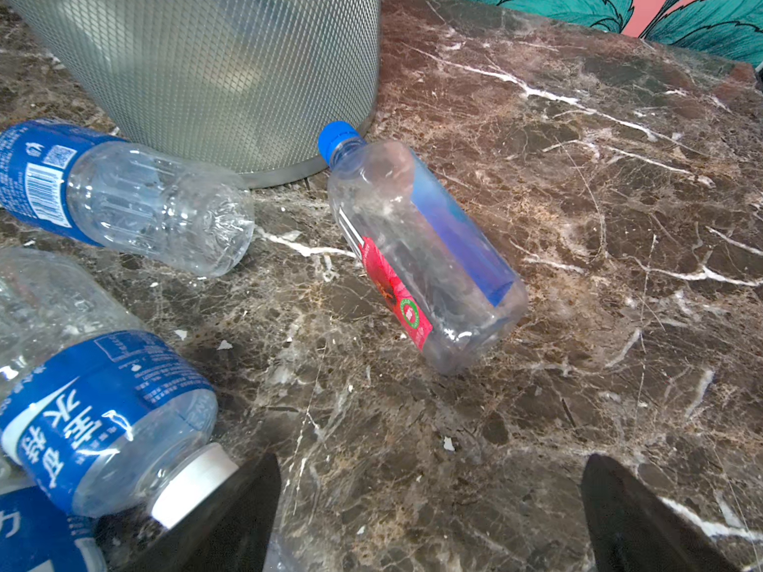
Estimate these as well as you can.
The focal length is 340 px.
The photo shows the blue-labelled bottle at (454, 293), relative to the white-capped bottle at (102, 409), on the right.
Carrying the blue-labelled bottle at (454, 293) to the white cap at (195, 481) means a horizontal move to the left in the frame.
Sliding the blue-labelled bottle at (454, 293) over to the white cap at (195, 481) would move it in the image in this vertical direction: down.
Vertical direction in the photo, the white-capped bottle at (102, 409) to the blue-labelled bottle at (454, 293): up.
